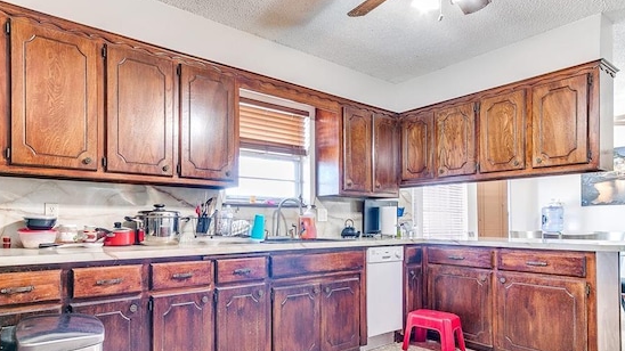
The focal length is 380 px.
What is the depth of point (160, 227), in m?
2.508
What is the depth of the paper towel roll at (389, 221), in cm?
384.2
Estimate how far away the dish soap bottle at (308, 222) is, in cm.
343.2
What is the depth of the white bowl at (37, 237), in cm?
205.9
